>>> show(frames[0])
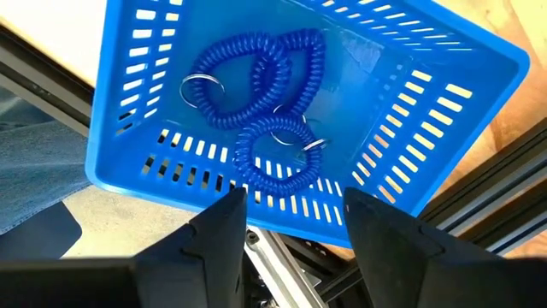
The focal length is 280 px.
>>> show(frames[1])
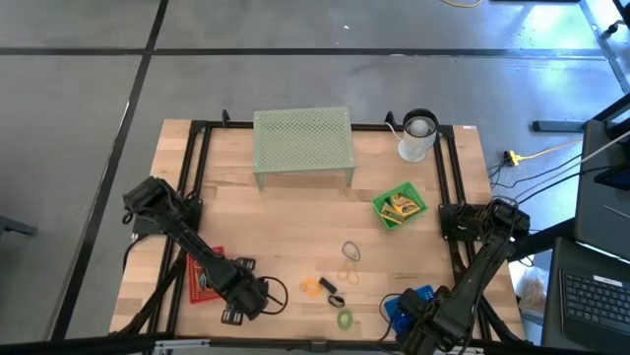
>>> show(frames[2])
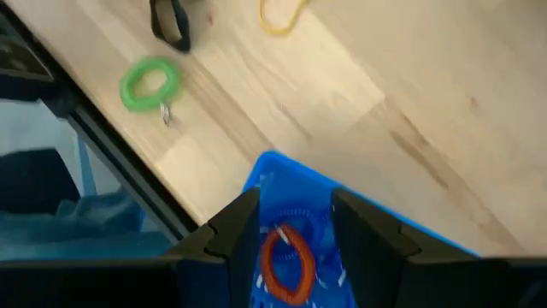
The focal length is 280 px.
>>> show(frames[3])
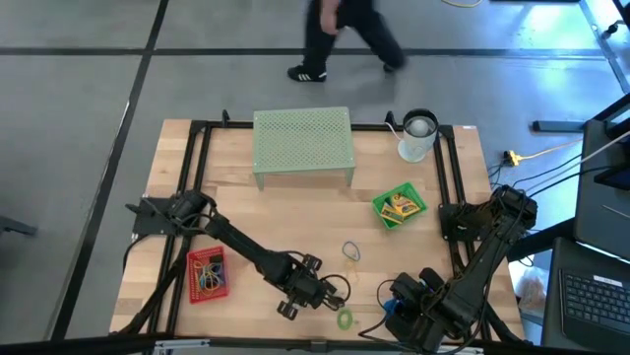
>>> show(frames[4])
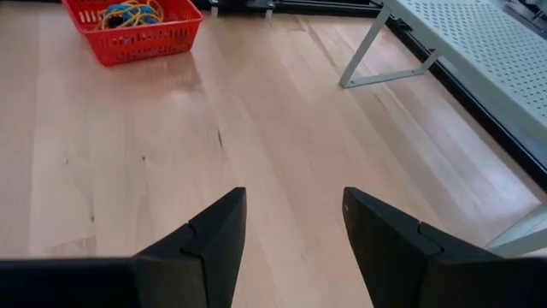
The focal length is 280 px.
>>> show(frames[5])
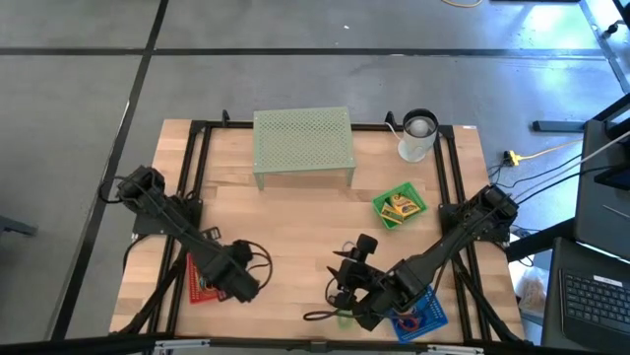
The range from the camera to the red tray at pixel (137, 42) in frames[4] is 35 cm.
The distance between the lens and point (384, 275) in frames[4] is 8 cm.
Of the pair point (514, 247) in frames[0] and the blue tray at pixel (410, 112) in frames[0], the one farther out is point (514, 247) in frames[0].
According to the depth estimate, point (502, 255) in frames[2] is 22 cm from the camera.
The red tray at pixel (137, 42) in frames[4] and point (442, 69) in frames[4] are 56 cm apart.
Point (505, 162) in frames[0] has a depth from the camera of 19 cm.
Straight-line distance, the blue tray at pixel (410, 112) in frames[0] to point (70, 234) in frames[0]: 73 cm.
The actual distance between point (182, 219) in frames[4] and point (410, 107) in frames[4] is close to 42 cm.
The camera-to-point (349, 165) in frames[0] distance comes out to 19 cm.
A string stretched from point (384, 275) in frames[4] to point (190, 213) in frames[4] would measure 23 cm.
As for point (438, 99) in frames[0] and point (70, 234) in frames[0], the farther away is point (70, 234) in frames[0].
